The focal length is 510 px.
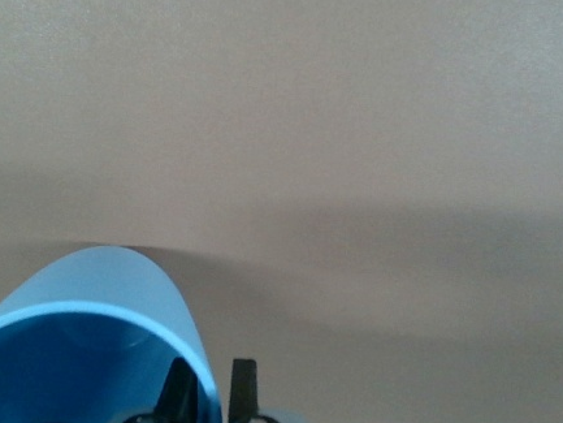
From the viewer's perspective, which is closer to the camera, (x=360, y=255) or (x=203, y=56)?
(x=203, y=56)

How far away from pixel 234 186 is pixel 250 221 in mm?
17

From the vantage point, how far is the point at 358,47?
0.214m

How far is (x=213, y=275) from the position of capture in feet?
0.759

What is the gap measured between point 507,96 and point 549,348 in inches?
4.78

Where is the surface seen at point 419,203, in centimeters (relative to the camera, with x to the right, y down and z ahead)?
(6.1, -0.4, 22.9)

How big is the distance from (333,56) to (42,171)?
0.137 metres

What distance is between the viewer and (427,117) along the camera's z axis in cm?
22.2

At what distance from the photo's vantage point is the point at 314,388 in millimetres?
246

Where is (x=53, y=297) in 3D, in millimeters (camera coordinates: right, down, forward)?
(-67, 25, 144)

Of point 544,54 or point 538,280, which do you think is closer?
point 544,54

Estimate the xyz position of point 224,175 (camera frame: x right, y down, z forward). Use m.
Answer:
(-0.026, -0.016, 0.222)

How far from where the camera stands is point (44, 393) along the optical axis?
7.76 inches

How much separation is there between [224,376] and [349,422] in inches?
2.60

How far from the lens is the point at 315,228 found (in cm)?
22.9

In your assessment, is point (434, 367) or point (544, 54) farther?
point (434, 367)

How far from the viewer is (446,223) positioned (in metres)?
0.232

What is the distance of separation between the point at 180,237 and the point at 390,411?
13.4cm

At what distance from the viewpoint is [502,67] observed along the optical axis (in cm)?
21.9

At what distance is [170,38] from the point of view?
0.209 metres

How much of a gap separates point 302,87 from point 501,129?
3.50 inches
